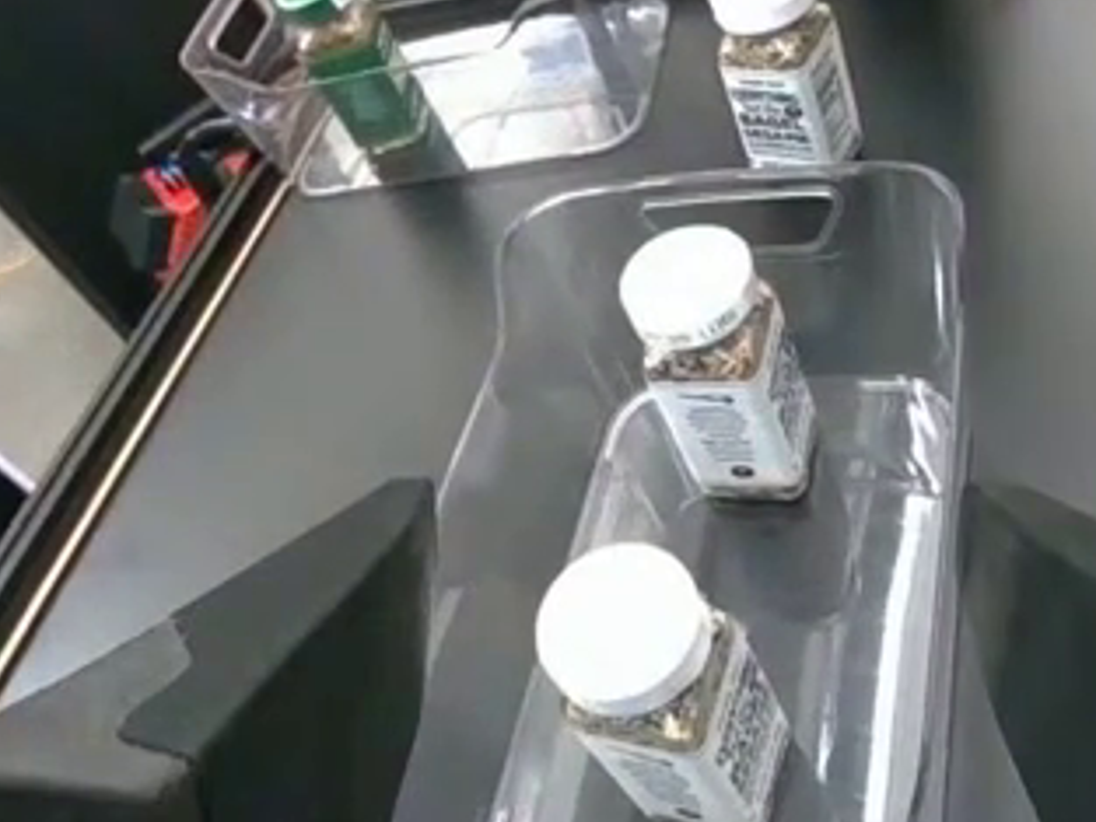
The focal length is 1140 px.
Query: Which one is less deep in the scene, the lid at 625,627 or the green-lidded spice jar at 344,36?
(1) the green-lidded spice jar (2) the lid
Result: 2
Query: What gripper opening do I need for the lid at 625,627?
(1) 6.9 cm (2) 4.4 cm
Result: 2
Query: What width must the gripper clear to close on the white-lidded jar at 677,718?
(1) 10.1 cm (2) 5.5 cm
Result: 2
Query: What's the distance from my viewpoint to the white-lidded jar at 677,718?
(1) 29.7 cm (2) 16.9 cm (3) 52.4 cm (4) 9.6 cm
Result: 1
